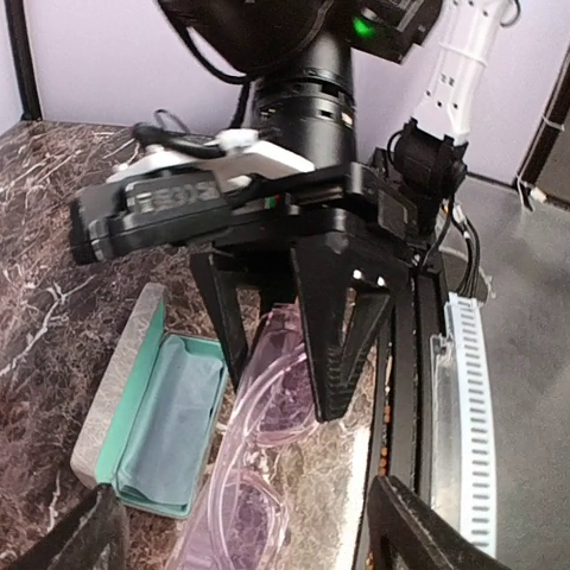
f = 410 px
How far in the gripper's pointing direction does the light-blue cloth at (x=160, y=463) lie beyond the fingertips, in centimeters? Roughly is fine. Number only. 15
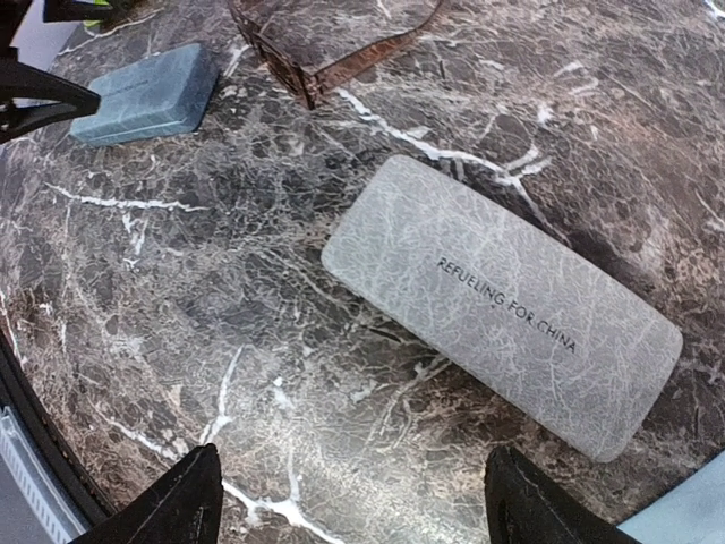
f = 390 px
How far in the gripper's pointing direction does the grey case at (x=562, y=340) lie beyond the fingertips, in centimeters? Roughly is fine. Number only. 5
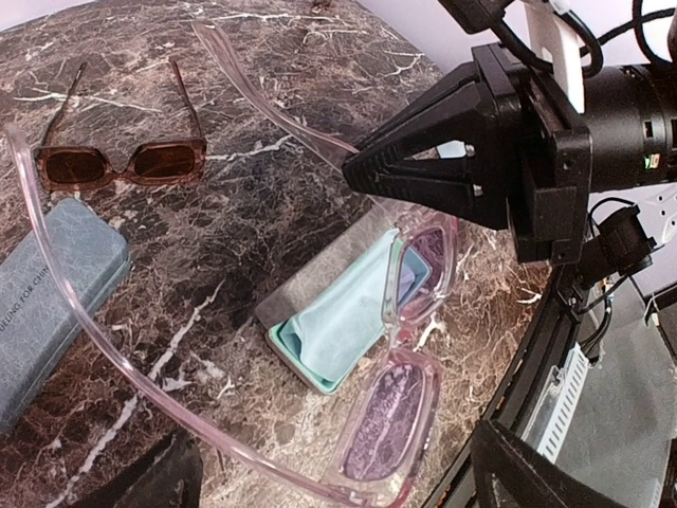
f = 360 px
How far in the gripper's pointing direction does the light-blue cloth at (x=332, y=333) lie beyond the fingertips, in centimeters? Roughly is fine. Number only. 16
